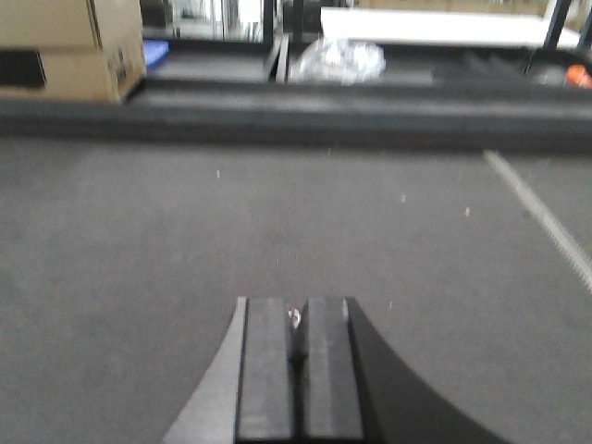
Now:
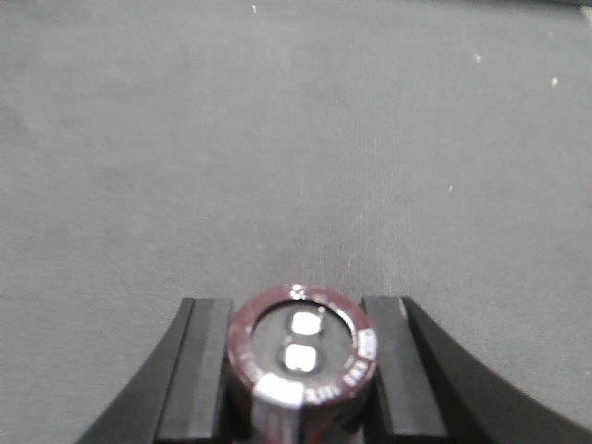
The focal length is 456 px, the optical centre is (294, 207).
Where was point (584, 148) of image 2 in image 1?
[497, 263]
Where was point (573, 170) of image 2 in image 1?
[491, 282]
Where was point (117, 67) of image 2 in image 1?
[101, 230]
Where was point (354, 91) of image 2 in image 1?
[304, 232]
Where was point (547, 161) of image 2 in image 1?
[468, 277]
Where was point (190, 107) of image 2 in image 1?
[164, 258]
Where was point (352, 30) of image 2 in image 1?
[300, 184]
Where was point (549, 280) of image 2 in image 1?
[480, 378]
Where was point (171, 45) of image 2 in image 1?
[148, 209]
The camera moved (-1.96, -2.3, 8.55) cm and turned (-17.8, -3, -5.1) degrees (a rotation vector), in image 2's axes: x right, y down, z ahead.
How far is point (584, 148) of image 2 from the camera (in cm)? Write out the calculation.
Same point in image 1: (497, 263)
Lens distortion: small
Corrected for the turn = (497, 263) rotated by (17.8, 3, 5.1) degrees = (528, 139)
Shift in x = 528 - 584 = -56 px
Pixels from centre = 528 - 294 = 234 px
Depth = (focal length * move right - pixels from centre * move ahead) / shift = (456 * (-1.96) - 234 * 8.55) / (-56) = (-893.76 - 2000.7) / (-56) = -2894.46 / (-56) = 51.7 cm
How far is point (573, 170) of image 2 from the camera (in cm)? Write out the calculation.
Same point in image 1: (491, 282)
Lens distortion: small
Corrected for the turn = (491, 282) rotated by (17.8, 3, 5.1) degrees = (517, 158)
Shift in x = 517 - 573 = -56 px
Pixels from centre = 517 - 294 = 223 px
Depth = (focal length * move right - pixels from centre * move ahead) / shift = (456 * (-1.96) - 223 * 8.55) / (-56) = (-893.76 - 1906.65) / (-56) = -2800.41 / (-56) = 50.0 cm
